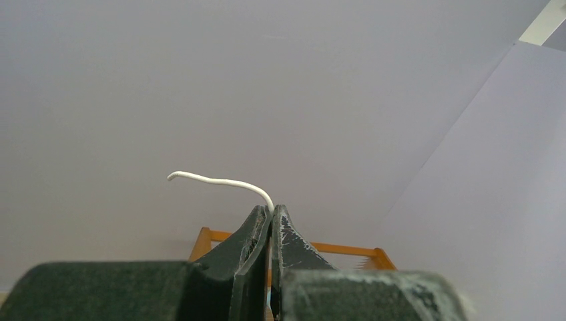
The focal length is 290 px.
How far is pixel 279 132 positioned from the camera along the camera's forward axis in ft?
2.047

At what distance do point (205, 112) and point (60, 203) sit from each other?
327mm

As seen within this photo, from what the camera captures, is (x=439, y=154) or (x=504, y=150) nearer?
(x=504, y=150)

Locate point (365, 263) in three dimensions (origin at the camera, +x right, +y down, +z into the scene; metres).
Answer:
(0.207, 0.265, 0.759)

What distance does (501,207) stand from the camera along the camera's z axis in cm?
69.9

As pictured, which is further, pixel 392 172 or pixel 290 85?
pixel 392 172

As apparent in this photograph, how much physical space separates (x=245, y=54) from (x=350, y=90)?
24.4 cm

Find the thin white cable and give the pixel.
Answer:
(221, 181)

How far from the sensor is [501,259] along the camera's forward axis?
2.223 ft

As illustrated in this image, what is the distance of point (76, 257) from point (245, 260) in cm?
72.3

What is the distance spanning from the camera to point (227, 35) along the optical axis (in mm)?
481

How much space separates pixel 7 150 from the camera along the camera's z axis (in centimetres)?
46.3

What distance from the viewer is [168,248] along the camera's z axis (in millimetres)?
695

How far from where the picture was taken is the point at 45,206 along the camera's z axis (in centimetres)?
53.5

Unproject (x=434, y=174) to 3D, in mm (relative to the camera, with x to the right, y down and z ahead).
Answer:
(442, 35, 855)

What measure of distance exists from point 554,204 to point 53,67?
985 millimetres

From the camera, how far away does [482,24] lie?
2.155 feet
